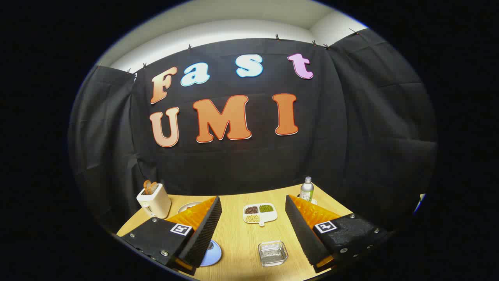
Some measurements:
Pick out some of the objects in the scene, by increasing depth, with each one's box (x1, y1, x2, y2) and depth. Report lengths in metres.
- clear plastic bottle: [300, 177, 314, 202]; 0.450 m
- white divided plate: [242, 203, 278, 226]; 0.461 m
- orange letter: [150, 67, 177, 104]; 0.693 m
- blue letter: [180, 62, 210, 87]; 0.703 m
- blue letter: [235, 54, 263, 78]; 0.718 m
- orange letter: [150, 107, 179, 147]; 0.731 m
- pink letter: [287, 53, 313, 79]; 0.737 m
- orange letter: [193, 95, 251, 143]; 0.750 m
- orange letter: [273, 93, 298, 135]; 0.784 m

